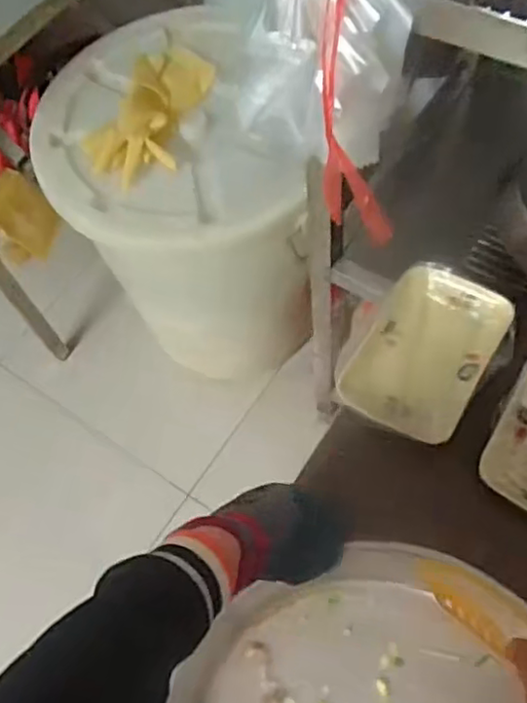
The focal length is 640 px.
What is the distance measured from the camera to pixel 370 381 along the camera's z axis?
0.656 meters

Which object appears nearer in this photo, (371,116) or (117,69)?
(371,116)

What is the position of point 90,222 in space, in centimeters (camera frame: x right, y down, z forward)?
(-28.1, -20.9, 103.2)

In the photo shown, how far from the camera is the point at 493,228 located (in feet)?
2.929

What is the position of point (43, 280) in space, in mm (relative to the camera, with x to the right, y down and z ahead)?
(-516, -166, 1492)

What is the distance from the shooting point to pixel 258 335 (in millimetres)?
1327

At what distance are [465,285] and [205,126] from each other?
596mm

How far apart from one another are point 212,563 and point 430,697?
267 mm

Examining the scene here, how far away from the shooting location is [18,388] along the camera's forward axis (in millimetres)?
1473

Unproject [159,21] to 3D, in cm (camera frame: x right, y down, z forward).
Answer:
(-18.5, -58.5, 113.3)

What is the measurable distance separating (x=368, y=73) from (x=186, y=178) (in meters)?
0.510

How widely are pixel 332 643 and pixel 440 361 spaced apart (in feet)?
0.962

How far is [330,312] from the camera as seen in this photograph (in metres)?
1.036

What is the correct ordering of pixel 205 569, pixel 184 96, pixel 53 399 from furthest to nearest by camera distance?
pixel 53 399 → pixel 184 96 → pixel 205 569

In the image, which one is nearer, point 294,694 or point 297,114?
point 294,694

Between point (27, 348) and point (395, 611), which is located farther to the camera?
point (27, 348)

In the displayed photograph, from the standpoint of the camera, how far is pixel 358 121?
56.4cm

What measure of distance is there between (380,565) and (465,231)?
1.711 feet

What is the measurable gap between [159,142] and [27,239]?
36.4cm

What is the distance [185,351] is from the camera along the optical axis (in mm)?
1336

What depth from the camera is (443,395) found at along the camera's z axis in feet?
2.112

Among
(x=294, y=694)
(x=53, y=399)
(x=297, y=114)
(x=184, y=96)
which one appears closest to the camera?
(x=294, y=694)

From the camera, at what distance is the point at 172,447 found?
1.520m
